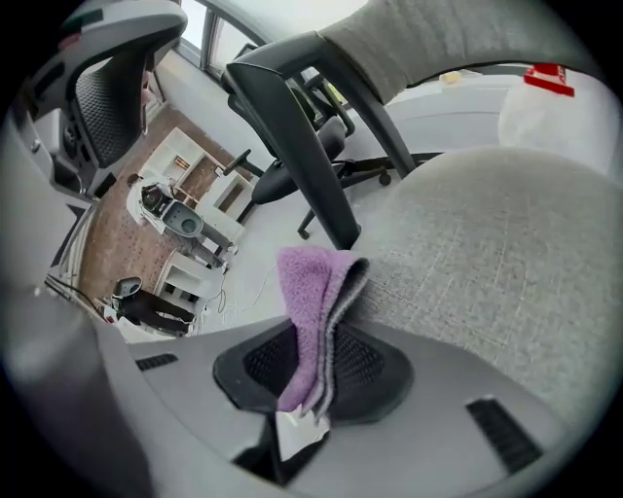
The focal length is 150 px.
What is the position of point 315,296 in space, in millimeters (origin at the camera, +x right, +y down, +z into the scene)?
(0, 34, 90)

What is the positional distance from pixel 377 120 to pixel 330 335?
22.3cm

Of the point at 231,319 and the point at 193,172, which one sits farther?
the point at 193,172

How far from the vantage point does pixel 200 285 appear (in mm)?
1784

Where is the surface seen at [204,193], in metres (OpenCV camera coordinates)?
(-1.762, -0.800, 1.923)

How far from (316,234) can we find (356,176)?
0.439 m

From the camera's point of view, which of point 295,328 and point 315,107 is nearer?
point 295,328

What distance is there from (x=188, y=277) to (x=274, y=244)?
161.3cm

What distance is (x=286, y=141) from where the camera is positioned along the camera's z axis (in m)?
0.106

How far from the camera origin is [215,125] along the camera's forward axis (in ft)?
4.670

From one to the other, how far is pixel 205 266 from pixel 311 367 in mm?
2665

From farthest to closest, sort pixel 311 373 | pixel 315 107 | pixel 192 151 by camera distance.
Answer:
1. pixel 192 151
2. pixel 315 107
3. pixel 311 373

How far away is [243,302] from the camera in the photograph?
107.8 centimetres

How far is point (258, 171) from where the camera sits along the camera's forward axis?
0.775m

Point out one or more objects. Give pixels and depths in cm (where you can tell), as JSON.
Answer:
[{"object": "cloth", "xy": [313, 293], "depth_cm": 9.1}, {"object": "chair seat", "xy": [487, 244]}]

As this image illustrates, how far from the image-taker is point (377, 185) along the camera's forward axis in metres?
0.866

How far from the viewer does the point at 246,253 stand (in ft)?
5.007

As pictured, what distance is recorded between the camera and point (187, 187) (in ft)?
5.751
